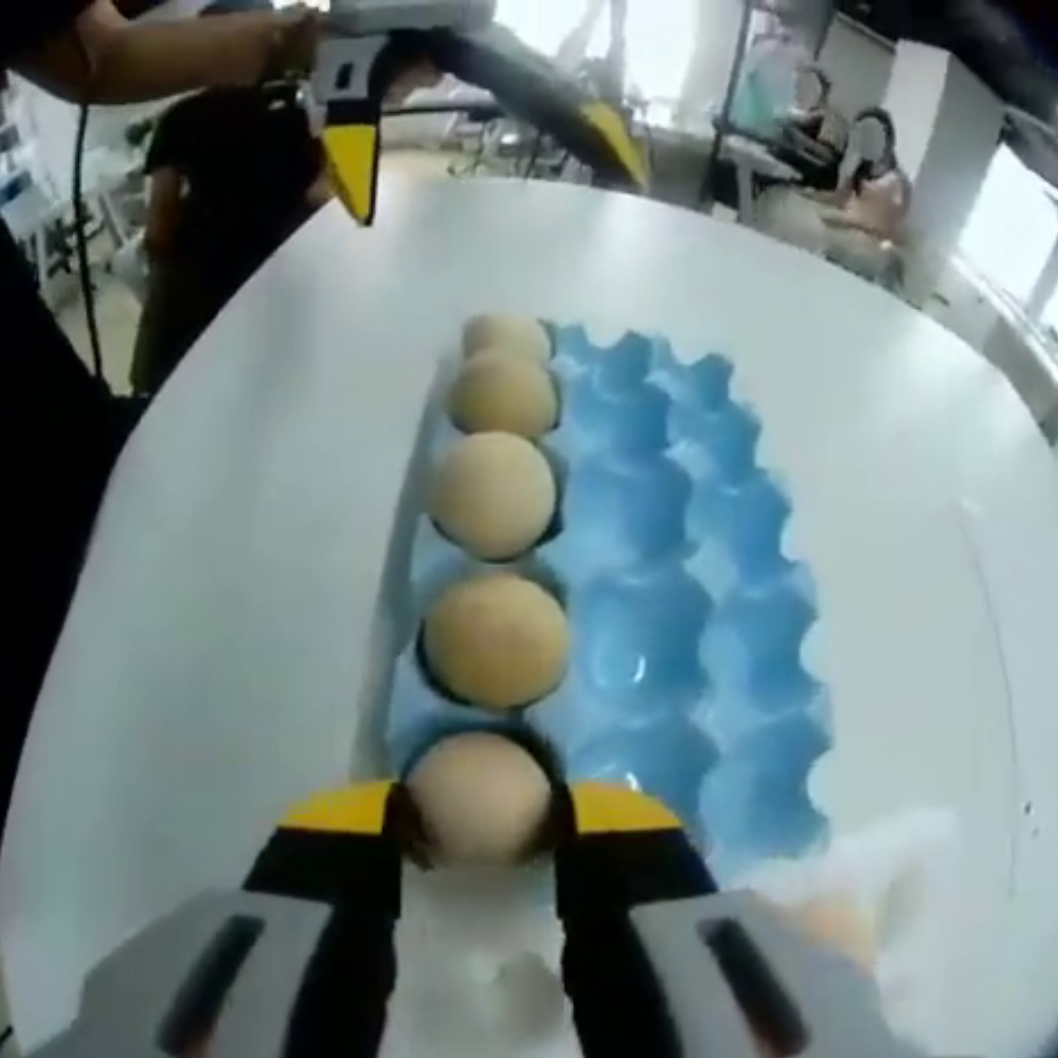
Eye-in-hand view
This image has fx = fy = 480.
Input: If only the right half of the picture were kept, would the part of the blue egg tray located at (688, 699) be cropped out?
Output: no
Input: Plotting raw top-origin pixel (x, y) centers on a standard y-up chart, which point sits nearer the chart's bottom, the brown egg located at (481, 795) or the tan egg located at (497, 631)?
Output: the tan egg
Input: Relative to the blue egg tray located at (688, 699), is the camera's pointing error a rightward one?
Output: no
